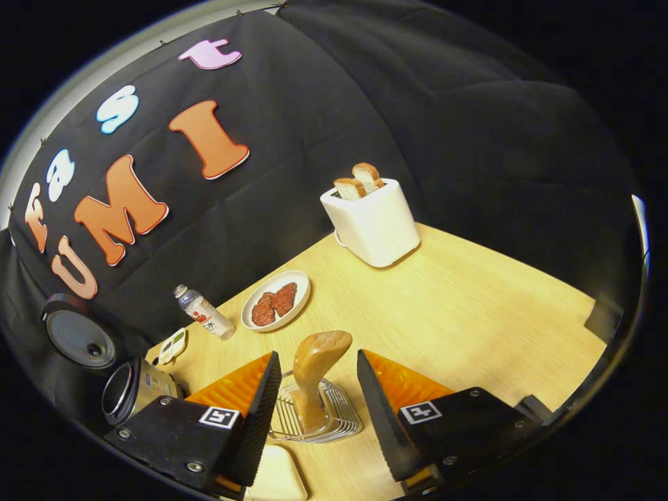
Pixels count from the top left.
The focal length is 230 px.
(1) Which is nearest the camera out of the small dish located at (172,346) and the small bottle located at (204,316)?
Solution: Between the small dish located at (172,346) and the small bottle located at (204,316), the one that comes first in depth is the small bottle.
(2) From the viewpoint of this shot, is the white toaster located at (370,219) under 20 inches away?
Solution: Yes.
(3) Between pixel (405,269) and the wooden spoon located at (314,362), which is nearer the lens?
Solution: Looking at the wooden spoon located at (314,362) and pixel (405,269), what sits nearer the lens is the wooden spoon located at (314,362).
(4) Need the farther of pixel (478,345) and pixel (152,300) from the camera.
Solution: Ranking pixel (478,345) and pixel (152,300) by depth, the farther comes out as pixel (152,300).
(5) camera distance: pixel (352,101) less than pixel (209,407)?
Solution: No.
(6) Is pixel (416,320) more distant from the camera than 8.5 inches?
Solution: Yes.
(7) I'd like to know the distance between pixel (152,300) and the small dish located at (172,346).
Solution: The distance of pixel (152,300) from the small dish located at (172,346) is about 9.0 inches.
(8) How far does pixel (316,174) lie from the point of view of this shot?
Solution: The range from the camera to pixel (316,174) is 27.5 inches.
